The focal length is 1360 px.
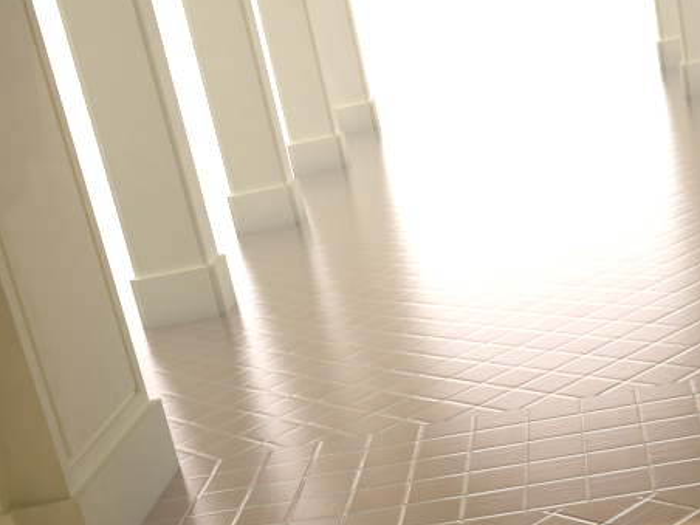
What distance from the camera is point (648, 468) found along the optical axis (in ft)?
20.5

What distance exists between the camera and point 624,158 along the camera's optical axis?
1469 cm

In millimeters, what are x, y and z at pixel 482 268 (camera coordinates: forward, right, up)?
(11104, 1075, -55)

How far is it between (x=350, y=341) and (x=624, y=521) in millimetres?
4225

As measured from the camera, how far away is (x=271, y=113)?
15131 millimetres

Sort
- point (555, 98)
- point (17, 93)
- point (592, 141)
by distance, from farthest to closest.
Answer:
point (555, 98)
point (592, 141)
point (17, 93)

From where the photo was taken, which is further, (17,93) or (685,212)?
(685,212)

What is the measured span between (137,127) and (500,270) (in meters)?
3.14

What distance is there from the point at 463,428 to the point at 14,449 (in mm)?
2421

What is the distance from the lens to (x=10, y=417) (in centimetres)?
633

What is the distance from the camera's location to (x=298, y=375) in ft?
30.2

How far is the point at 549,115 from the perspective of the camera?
19507 mm

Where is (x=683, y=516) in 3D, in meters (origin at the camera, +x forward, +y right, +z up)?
(5.66, 1.43, -1.08)

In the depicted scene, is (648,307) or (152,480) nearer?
(152,480)

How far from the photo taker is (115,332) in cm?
745

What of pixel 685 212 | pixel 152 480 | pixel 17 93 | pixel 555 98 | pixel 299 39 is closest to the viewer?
pixel 17 93

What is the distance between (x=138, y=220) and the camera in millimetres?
11498

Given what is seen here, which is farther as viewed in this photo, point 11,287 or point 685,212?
point 685,212

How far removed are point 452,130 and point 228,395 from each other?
1165cm

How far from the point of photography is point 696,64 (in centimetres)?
1804

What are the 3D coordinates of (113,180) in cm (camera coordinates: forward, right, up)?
(1145, -192, 64)

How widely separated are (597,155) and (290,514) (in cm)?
942

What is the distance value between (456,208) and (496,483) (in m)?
7.71
